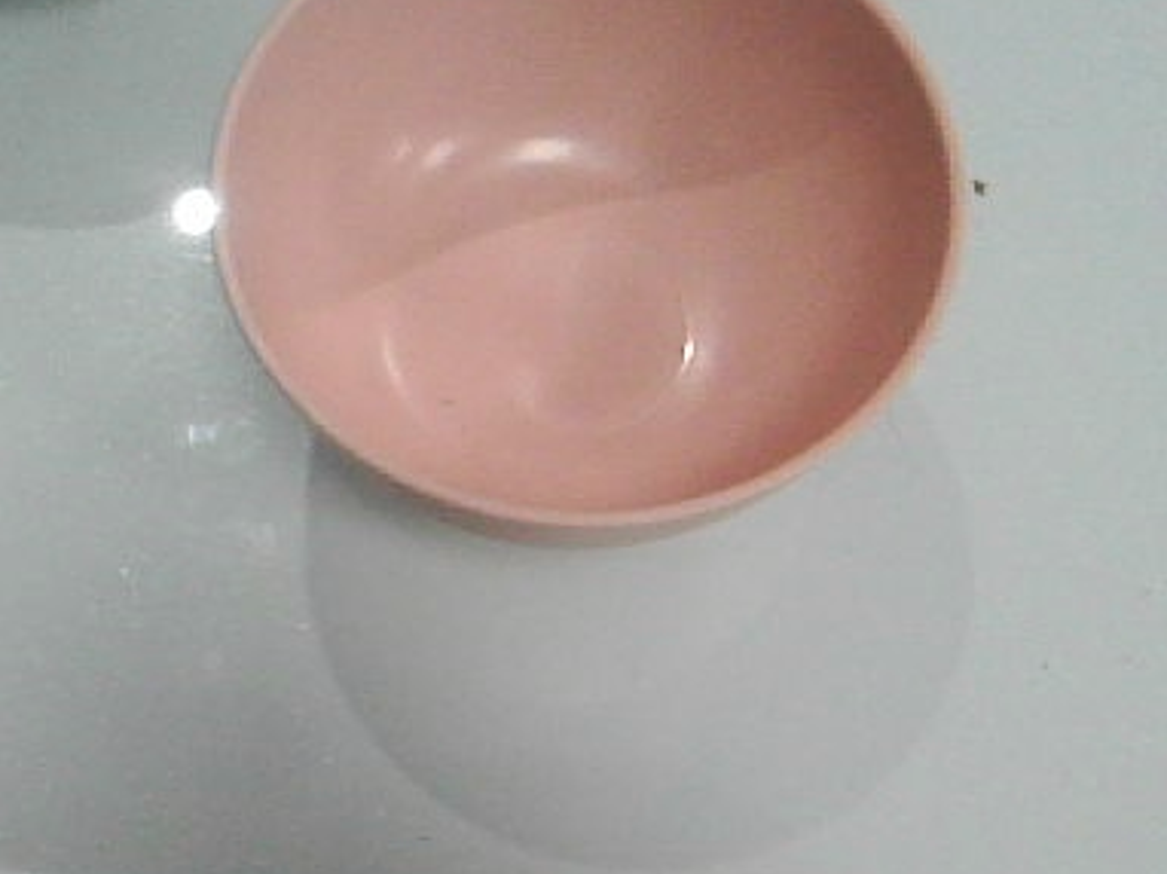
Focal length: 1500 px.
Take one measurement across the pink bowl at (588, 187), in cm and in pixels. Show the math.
True size ≈ 13.2 cm
Edges: (221, 220), (957, 220)
Apparent size = 957 − 221 = 736 px
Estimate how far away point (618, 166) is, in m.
0.331
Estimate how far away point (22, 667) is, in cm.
31.0
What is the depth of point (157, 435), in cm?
32.6
